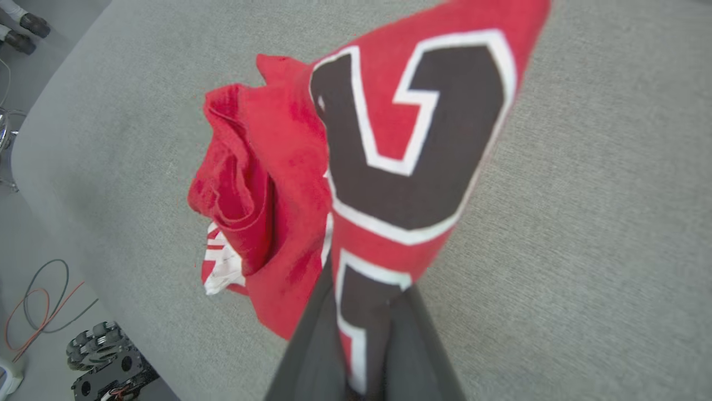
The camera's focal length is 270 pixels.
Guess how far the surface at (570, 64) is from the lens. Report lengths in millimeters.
The surface at (570, 64) is at a depth of 194 millimeters.
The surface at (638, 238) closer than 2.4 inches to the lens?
Nope.
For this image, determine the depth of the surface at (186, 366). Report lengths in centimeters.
The estimated depth of the surface at (186, 366) from the camera is 21.9 centimeters.
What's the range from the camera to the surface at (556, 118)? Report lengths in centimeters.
From the viewpoint of this photo, the surface at (556, 118) is 18.3 centimeters away.
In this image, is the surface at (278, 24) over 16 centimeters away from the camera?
Yep.
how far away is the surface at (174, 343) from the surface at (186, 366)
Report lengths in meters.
The 3D distance between the surface at (186, 366) and the surface at (174, 343) comes to 0.022 meters.
